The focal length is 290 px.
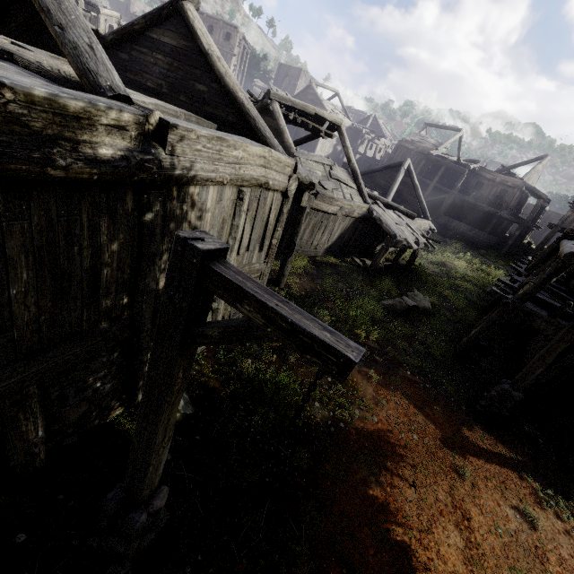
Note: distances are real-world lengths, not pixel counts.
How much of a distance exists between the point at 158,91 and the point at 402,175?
1916 centimetres

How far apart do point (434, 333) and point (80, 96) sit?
13979 mm

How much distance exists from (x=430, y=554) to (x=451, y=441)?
324 centimetres

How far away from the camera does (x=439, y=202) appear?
33.0 meters

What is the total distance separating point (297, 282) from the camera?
12.5 metres

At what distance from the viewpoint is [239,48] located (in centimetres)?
3875

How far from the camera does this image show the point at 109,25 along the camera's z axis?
79.3ft

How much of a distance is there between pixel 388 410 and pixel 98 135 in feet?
28.5

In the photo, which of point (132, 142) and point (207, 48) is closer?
point (132, 142)

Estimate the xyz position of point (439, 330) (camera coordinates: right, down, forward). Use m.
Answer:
(7.14, 2.03, 13.41)

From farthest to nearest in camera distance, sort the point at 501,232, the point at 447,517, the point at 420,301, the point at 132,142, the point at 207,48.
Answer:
the point at 501,232
the point at 420,301
the point at 207,48
the point at 447,517
the point at 132,142

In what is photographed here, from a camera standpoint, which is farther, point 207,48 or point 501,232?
point 501,232

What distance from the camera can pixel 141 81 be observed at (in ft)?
28.2

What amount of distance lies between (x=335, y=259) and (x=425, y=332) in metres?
5.92

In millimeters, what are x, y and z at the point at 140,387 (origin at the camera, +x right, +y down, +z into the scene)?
(-2864, 1971, 5605)

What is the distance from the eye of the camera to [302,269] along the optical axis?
1350 centimetres

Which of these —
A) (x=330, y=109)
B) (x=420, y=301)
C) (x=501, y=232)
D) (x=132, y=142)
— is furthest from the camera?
(x=330, y=109)

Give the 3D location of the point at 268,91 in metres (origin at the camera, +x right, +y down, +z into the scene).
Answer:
(-0.88, -9.35, 13.70)

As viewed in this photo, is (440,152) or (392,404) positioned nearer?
(392,404)

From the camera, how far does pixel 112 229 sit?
370 centimetres

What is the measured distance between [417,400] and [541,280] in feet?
19.5

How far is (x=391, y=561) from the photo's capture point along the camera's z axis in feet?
16.6

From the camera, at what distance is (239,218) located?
618 cm
